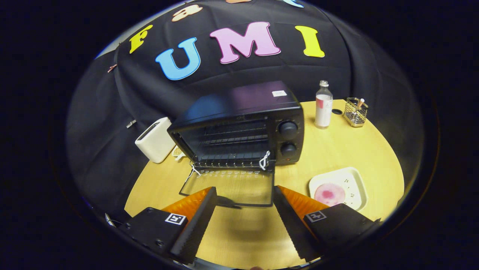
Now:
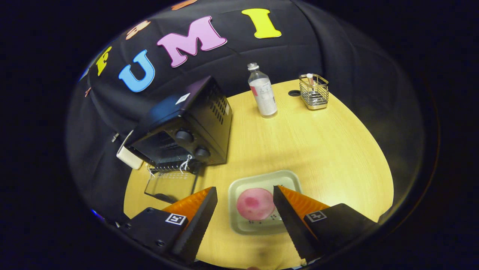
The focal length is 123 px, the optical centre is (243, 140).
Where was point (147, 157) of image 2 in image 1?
[191, 150]
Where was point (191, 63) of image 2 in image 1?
[241, 64]
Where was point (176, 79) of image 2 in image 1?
[222, 77]
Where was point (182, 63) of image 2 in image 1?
[232, 61]
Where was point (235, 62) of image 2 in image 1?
[283, 73]
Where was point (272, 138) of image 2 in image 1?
[331, 145]
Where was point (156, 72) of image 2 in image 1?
[201, 64]
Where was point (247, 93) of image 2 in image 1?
hidden
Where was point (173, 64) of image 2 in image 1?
[222, 60]
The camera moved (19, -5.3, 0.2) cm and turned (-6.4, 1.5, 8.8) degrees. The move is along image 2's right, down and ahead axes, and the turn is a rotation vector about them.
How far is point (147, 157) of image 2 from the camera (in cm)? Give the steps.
Same point in image 1: (191, 150)
Lens distortion: too large to triangulate
Estimated depth: about 35.0 cm
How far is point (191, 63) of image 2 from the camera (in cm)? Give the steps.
Same point in image 1: (241, 64)
Lens distortion: too large to triangulate
Estimated depth: about 51.2 cm
